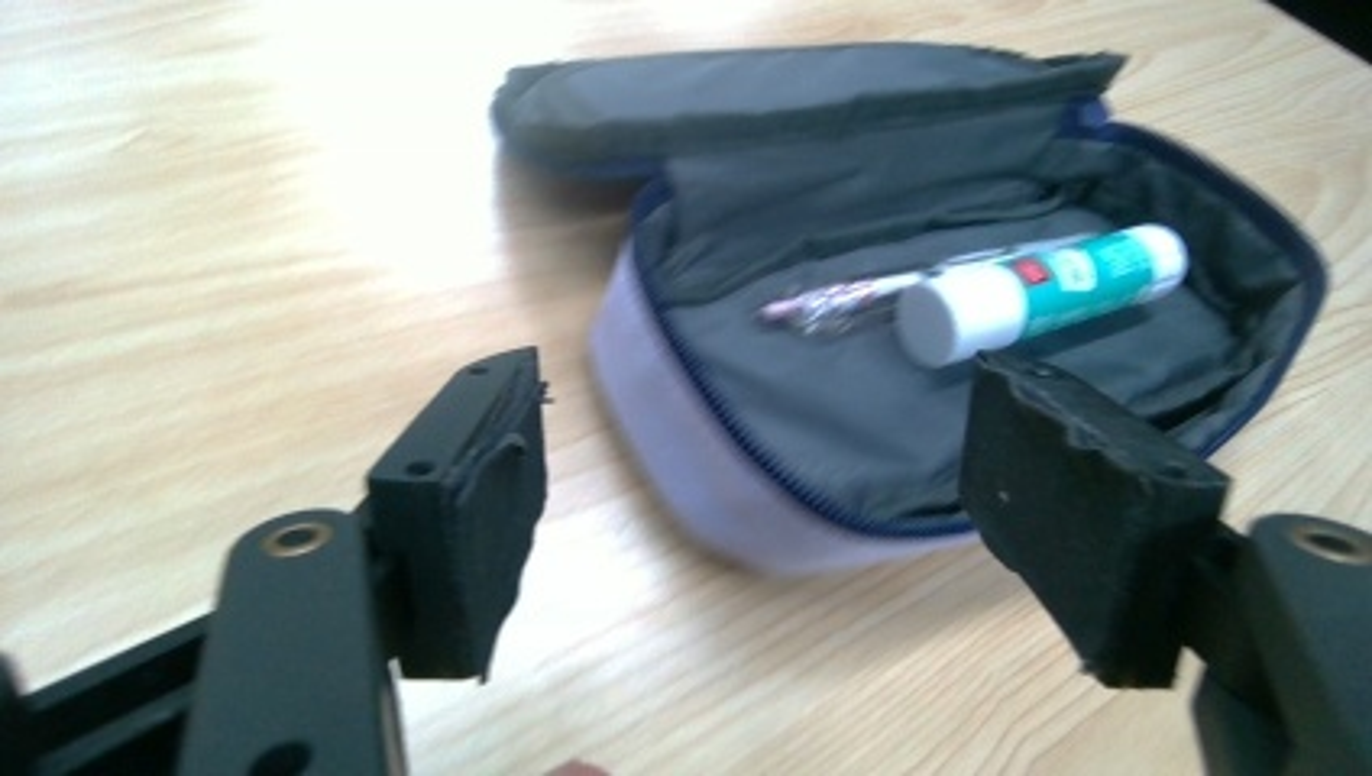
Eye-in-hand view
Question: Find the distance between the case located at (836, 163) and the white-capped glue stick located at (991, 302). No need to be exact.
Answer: About 64 mm.

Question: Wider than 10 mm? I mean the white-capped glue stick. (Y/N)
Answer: Y.

